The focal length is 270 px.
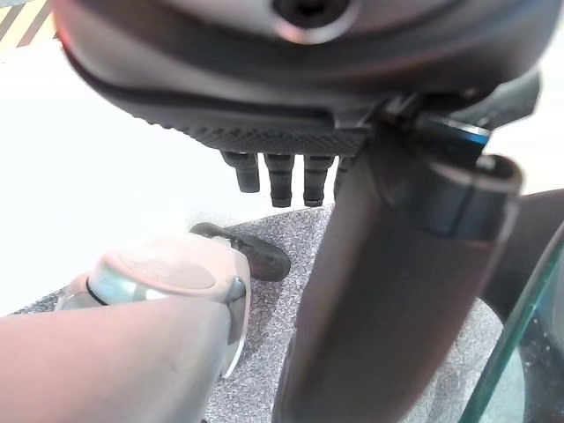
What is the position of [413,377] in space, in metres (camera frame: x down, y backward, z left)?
(0.044, -0.078, -0.035)

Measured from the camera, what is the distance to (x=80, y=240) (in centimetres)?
50.7

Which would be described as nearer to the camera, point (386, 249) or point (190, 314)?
point (386, 249)

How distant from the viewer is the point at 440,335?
0.231ft

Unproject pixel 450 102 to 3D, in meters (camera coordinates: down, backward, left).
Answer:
(-0.025, -0.056, -0.033)

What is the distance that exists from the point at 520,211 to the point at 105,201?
69.4 cm

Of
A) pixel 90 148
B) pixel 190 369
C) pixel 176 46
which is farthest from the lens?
pixel 90 148

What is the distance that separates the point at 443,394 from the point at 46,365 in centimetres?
75.5

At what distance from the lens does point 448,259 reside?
61 millimetres

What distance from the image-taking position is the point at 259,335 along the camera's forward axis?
54.9 centimetres

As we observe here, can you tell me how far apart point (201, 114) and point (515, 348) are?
27.4 centimetres

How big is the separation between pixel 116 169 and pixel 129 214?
3.56 inches

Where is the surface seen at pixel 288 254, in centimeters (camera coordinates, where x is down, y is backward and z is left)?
(6.5, -56.7, 1.2)

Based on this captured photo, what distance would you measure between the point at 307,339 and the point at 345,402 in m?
0.023

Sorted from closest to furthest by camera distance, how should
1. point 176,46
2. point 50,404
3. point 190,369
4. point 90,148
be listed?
point 176,46, point 50,404, point 190,369, point 90,148

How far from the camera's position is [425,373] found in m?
0.077

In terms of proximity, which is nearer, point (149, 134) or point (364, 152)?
point (364, 152)

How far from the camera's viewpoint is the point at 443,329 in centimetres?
7.0

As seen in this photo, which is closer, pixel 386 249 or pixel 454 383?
pixel 386 249

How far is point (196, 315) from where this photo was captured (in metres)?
0.181

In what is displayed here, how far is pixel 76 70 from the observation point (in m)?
0.056

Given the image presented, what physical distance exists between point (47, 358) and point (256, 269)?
0.419 metres

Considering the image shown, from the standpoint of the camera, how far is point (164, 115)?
64mm
